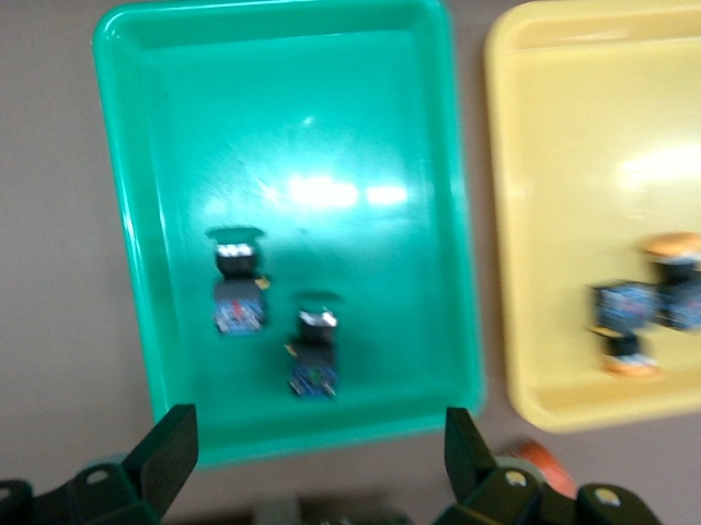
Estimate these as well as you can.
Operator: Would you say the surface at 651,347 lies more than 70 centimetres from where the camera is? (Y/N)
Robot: N
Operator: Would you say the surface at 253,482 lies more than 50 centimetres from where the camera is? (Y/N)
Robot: N
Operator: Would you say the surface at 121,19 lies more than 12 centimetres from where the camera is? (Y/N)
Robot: Y
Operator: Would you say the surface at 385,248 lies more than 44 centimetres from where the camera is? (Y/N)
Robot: N
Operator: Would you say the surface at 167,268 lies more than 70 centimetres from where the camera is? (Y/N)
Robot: N
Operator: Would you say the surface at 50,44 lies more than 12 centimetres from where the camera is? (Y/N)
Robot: Y
